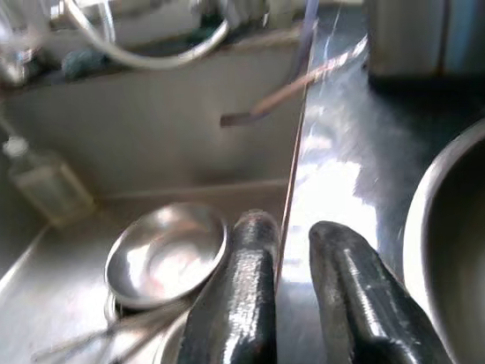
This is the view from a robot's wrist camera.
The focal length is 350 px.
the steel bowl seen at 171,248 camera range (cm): 53.7
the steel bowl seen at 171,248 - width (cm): 17.8
